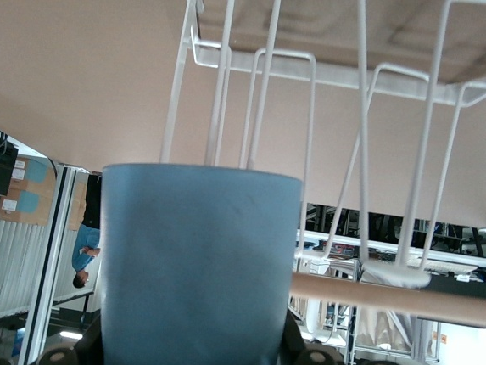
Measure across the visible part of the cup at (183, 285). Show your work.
Real size ≈ 6.6 cm
Opposite edges: (101, 285), (289, 287)
Apparent size = √((289 - 101)² + (287 - 285)²) = 188 px
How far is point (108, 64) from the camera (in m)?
0.312
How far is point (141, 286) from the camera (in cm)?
10.2
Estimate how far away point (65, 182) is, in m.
0.880
